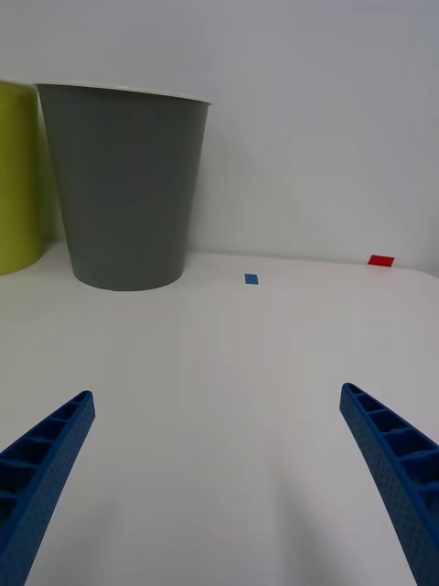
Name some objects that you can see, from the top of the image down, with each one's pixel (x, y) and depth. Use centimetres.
dark gray bucket: [125, 163]; 38.8 cm
blue square sticker: [250, 278]; 54.1 cm

